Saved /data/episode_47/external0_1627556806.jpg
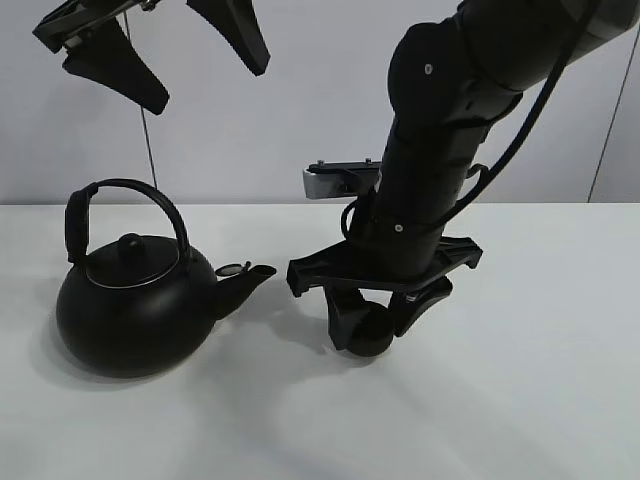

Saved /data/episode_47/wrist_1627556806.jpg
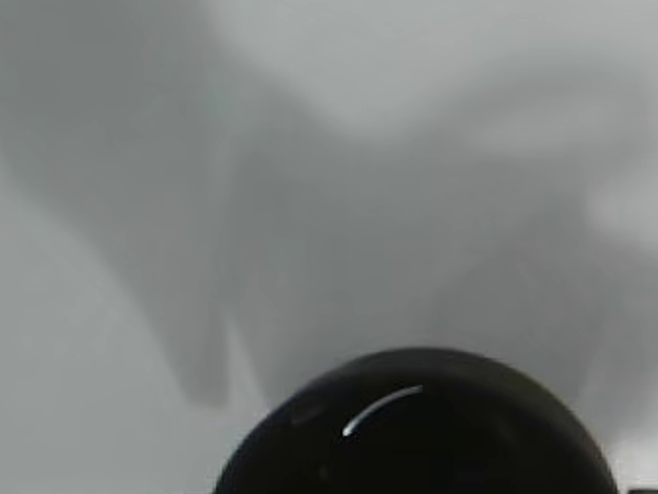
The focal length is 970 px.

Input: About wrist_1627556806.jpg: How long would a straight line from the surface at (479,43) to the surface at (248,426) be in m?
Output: 0.067 m.
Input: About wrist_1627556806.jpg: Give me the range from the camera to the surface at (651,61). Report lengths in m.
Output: 0.134 m.
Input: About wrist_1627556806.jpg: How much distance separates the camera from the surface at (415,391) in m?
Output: 0.131 m.
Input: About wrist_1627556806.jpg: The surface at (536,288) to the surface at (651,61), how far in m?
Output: 0.035 m.
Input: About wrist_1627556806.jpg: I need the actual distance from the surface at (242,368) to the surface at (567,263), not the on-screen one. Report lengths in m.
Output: 0.052 m.
